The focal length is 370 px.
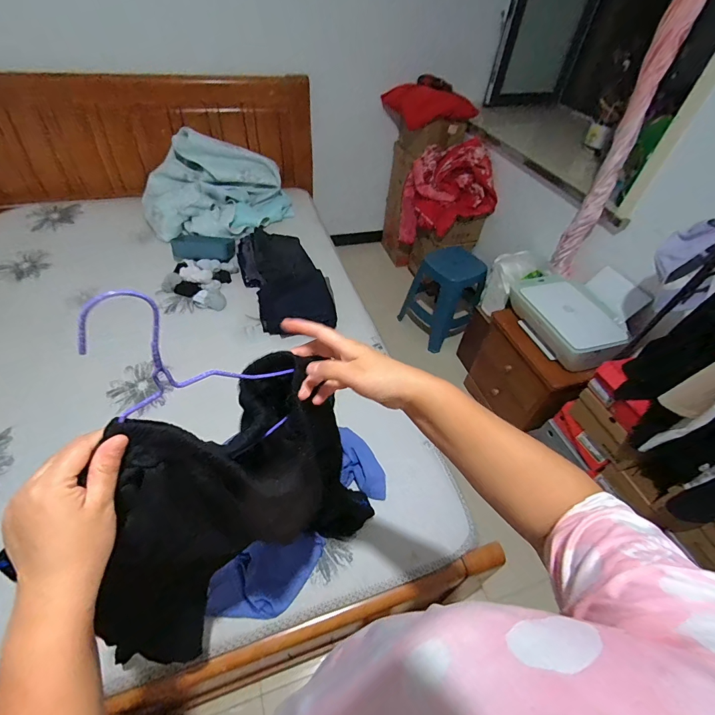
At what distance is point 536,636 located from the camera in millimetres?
256

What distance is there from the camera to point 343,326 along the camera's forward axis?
1.451 metres

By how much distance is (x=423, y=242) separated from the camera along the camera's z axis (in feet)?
7.254

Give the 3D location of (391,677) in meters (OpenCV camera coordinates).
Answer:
(0.024, 0.231, 0.269)

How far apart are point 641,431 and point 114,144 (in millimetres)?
2463

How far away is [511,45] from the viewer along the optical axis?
2100 mm

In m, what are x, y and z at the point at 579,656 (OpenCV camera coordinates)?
(0.138, 0.187, 0.233)

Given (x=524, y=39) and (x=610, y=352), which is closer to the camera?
(x=610, y=352)

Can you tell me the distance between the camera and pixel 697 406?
0.874 meters

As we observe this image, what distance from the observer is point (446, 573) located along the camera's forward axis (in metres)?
0.926

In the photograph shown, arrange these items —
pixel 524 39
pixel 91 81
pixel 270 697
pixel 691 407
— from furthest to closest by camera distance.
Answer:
pixel 524 39 → pixel 91 81 → pixel 270 697 → pixel 691 407

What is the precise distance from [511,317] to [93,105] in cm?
208.9

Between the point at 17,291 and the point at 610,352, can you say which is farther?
the point at 17,291

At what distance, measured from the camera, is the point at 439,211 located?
1.999 m

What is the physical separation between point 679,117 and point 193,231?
6.214ft

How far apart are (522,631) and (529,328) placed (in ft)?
4.312

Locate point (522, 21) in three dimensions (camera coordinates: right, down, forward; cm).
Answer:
(89.3, -181.7, 201.5)

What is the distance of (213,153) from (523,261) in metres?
1.557

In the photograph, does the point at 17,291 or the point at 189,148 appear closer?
the point at 17,291

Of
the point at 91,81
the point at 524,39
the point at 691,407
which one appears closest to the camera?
the point at 691,407

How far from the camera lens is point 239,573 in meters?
0.845

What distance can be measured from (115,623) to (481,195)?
2130 millimetres

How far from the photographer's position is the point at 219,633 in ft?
2.622
